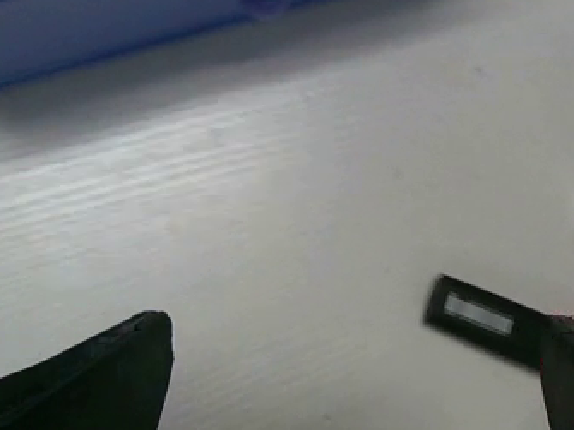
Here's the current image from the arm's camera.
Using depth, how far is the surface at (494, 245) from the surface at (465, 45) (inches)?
3.9 inches.
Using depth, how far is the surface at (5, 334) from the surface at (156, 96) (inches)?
4.3 inches.
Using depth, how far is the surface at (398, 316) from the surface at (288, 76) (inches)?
4.6 inches.
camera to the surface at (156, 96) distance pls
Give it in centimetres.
28.8 centimetres.
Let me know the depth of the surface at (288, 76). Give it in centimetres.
30.3 centimetres.
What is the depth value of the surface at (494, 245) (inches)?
12.5 inches.
